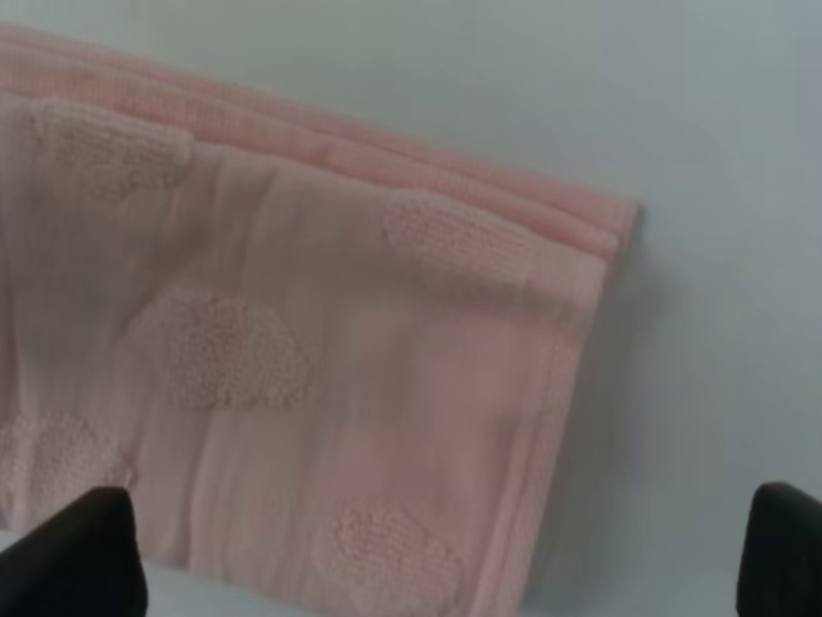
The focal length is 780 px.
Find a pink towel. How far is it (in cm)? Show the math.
Position in the image: (292, 321)
Edge pixels: (190, 569), (319, 112)
Size in pixels = sqrt((319 - 190)^2 + (569 - 112)^2) = 475 px
Physical size ≈ 12.3 cm
Depth = focal length * physical size / size in pixels = 780 * 12.3 / 475 = 20.2 cm
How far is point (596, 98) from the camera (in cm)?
20.2
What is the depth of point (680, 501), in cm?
22.2
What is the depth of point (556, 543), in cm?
22.4
